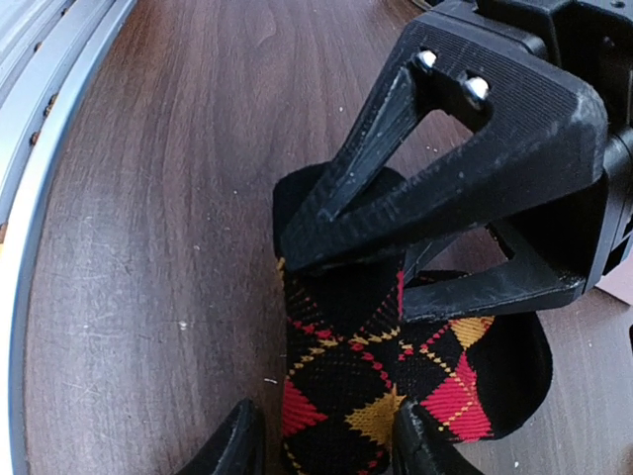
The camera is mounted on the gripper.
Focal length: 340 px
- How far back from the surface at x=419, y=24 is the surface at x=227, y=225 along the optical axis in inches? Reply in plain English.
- The surface at x=227, y=225 is farther from the camera than the surface at x=419, y=24 by 1.8 inches.
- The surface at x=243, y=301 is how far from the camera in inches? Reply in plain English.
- The surface at x=243, y=301 has a depth from the camera of 4.4 inches.
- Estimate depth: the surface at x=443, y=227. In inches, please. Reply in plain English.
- In camera coordinates, the surface at x=443, y=227 has a depth of 2.5 inches.
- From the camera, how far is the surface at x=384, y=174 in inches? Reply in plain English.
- Looking through the camera, the surface at x=384, y=174 is about 3.6 inches away.
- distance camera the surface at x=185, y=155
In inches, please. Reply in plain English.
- The range from the camera to the surface at x=185, y=155 is 5.0 inches.
